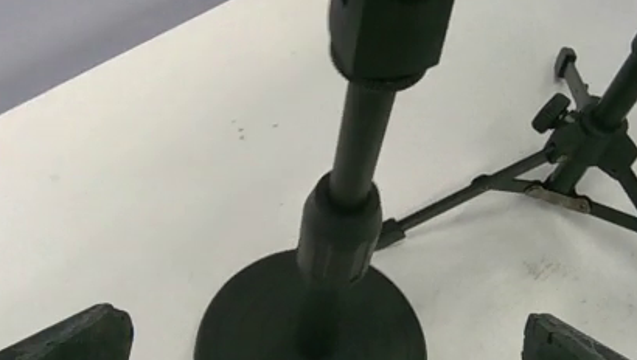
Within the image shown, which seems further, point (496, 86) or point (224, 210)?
point (496, 86)

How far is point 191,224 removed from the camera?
35.5 centimetres

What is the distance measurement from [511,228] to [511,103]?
3.55 inches

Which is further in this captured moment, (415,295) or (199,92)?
(199,92)

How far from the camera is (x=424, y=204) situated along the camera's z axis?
37.2 centimetres

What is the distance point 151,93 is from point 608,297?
0.916 feet

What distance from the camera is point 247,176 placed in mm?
374

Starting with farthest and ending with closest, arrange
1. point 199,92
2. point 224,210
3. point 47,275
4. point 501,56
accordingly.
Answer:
1. point 501,56
2. point 199,92
3. point 224,210
4. point 47,275

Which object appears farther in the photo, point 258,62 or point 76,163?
point 258,62

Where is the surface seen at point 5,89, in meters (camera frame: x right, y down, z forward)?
(-0.176, -0.050, 0.392)

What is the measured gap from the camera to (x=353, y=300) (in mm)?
322

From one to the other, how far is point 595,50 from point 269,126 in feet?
0.741

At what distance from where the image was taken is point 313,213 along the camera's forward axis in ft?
0.636

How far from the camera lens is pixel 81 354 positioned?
123 mm

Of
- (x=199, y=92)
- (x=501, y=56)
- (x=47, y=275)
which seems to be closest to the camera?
(x=47, y=275)

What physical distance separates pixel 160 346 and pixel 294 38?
21.3 centimetres

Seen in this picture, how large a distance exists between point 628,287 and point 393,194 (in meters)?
0.136

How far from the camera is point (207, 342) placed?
306 millimetres

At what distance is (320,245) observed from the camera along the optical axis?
20.0cm

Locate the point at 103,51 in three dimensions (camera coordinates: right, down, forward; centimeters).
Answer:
(-13.0, -7.6, 42.1)

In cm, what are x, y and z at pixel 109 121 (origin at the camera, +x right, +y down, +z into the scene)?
(-11.7, -3.2, 38.7)

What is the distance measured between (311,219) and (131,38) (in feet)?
0.903

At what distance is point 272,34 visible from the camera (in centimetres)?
43.3
